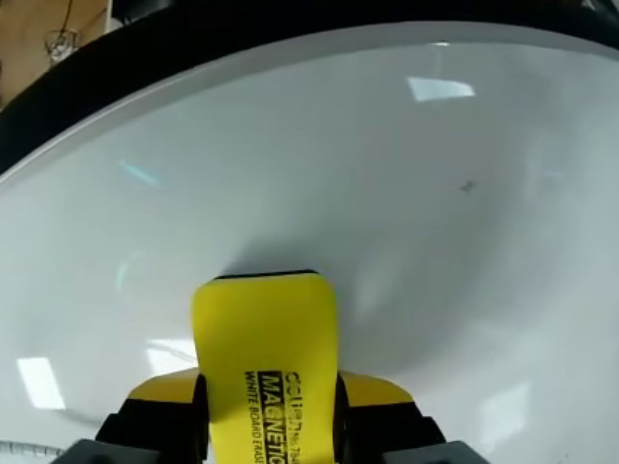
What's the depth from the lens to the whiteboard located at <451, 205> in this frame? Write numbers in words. Thirteen centimetres
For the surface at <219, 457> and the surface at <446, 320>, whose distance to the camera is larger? The surface at <446, 320>
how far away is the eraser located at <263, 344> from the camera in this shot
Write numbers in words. Nine centimetres
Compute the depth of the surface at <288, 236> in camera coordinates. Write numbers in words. Twelve centimetres
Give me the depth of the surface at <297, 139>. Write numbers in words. Thirteen centimetres
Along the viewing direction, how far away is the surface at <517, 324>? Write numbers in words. Twelve centimetres
